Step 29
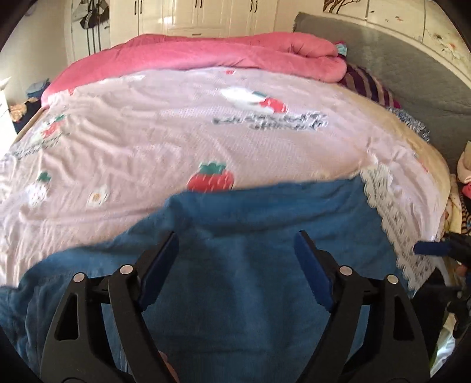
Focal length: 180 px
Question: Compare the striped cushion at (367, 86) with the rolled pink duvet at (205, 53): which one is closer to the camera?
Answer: Closer: the rolled pink duvet

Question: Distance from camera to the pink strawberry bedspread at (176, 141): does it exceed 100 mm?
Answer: yes

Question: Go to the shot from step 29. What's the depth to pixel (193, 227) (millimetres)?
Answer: About 151 mm.

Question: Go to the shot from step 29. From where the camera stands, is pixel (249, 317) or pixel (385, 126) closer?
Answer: Pixel (249, 317) is closer to the camera.

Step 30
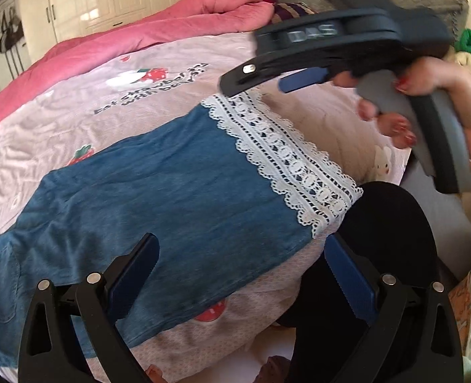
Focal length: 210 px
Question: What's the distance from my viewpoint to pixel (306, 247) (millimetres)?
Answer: It's 163 mm away.

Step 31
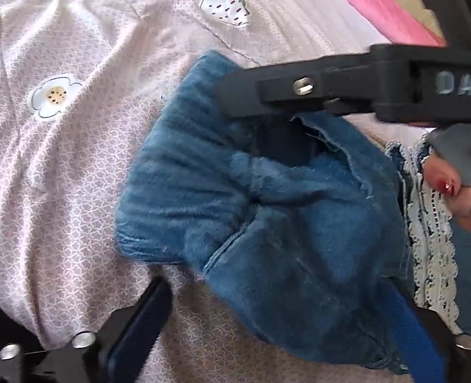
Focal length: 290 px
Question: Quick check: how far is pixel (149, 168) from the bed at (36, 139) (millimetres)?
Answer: It's about 72 mm.

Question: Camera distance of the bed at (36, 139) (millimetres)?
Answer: Depth: 117 mm.

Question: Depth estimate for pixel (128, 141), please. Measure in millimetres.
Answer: About 140 mm.

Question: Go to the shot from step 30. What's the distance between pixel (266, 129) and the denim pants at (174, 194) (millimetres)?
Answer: My estimate is 112 mm.

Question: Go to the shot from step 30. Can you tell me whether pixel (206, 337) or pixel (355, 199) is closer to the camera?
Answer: The nearer one is pixel (206, 337).

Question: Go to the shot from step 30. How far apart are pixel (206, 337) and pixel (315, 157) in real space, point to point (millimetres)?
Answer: Estimated: 193 mm.

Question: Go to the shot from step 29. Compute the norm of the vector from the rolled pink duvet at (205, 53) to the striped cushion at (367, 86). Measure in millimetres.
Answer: Looks like 922 mm.

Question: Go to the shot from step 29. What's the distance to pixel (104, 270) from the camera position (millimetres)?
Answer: Roughly 110 mm.

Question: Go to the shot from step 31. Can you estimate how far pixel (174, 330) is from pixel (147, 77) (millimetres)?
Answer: Best guess: 138 mm.

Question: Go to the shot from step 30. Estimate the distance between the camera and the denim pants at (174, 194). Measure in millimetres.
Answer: About 178 mm.

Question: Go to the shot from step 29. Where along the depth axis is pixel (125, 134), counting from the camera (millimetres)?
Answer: Depth: 264 mm.

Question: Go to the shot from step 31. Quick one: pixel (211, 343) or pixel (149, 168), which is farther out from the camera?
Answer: That's pixel (211, 343).

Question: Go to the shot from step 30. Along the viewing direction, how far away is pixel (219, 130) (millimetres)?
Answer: The camera is 212 mm from pixel (219, 130).

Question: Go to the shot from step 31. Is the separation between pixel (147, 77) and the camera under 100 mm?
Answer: no

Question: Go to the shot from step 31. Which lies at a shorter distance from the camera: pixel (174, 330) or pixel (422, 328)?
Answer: Pixel (422, 328) is nearer.

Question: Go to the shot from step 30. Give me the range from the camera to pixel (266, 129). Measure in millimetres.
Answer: Pixel (266, 129) sits about 204 mm away.

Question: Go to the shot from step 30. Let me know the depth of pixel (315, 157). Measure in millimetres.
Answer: About 186 mm from the camera.

